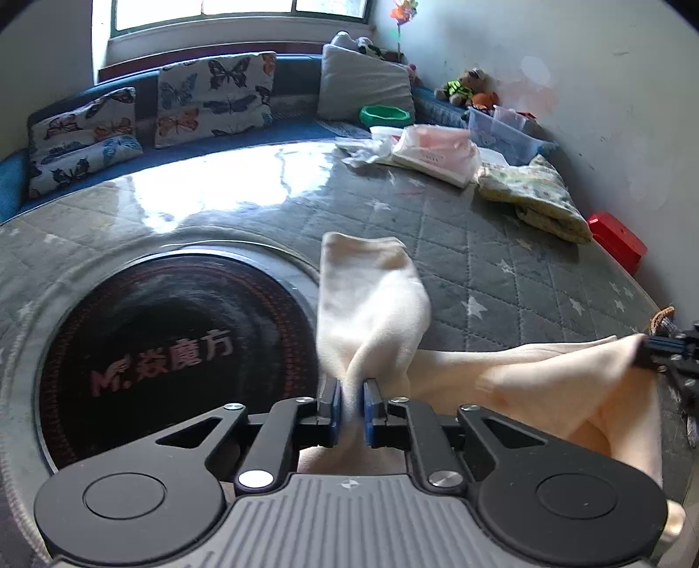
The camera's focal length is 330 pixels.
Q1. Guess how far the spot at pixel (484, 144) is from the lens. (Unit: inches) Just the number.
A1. 54.2

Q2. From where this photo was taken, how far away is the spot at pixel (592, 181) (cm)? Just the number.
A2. 116.1

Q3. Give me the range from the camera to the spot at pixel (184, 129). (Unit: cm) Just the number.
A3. 122.5

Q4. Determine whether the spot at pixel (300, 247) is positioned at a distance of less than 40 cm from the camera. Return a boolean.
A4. True

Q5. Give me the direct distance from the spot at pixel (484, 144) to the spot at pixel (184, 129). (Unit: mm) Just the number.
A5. 1469

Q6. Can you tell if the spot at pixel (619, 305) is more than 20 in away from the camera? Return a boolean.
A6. False

